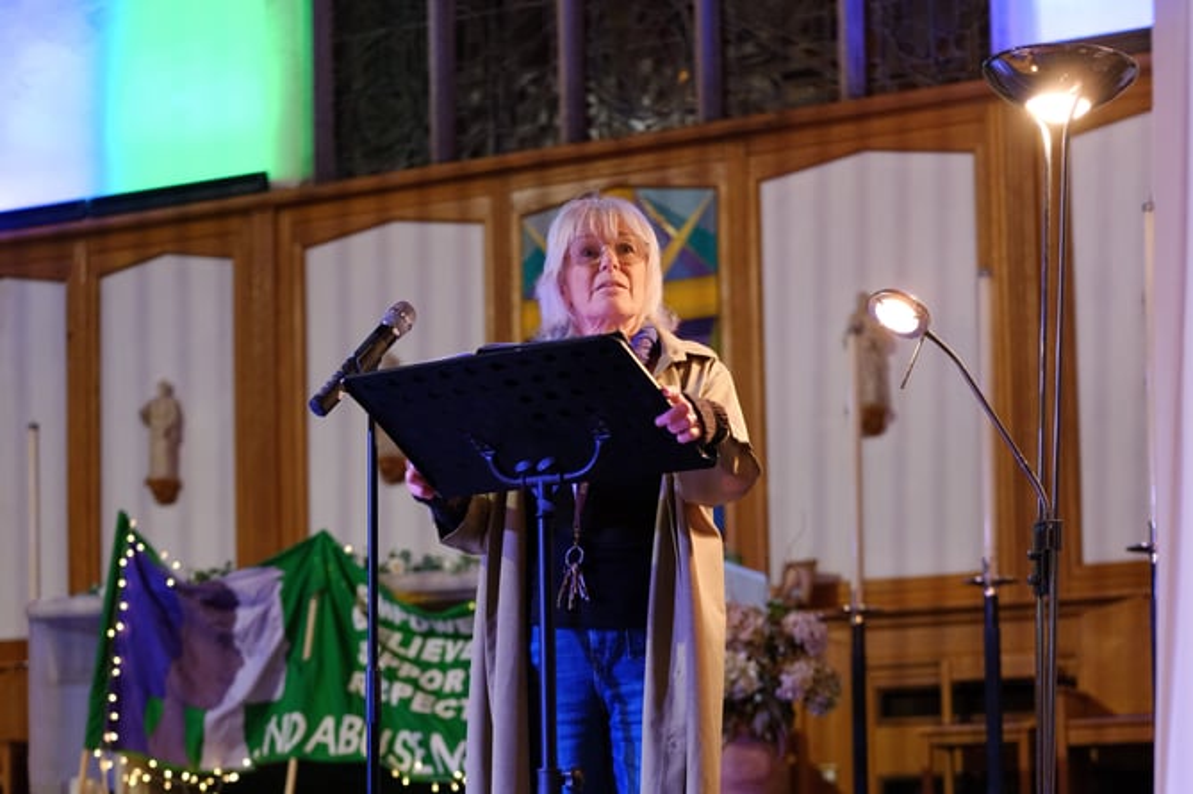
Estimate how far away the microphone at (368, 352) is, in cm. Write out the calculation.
Opposite edges: (412, 304), (315, 416)
Physical span parallel to the image plane ≈ 22.7 cm
Span in the image = √((412 − 315)² + (416 − 304)²) = 148 px
Focal length ≈ 3080 px
Depth = focal length × physical span / span in the image = 3080 × 22.7 / 148 = 472.4 cm
